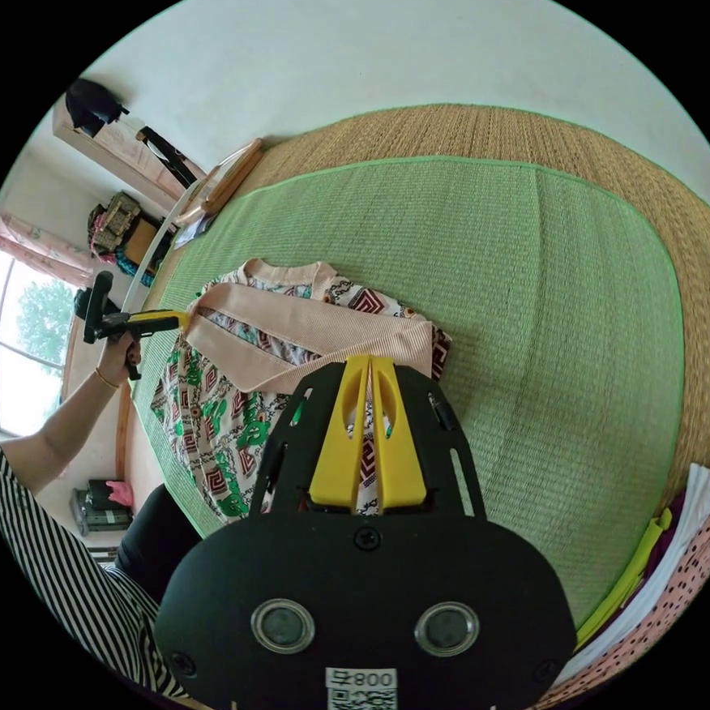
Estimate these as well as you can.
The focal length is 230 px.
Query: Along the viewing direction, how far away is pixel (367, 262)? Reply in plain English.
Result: Along the camera's viewing axis, pixel (367, 262) is 10.5 inches out.
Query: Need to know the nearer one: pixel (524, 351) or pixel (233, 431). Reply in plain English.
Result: Between pixel (524, 351) and pixel (233, 431), the lens is nearest to pixel (524, 351).
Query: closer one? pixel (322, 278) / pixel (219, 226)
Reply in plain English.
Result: In this photo, of pixel (322, 278) and pixel (219, 226), the one closer to the camera is pixel (322, 278).
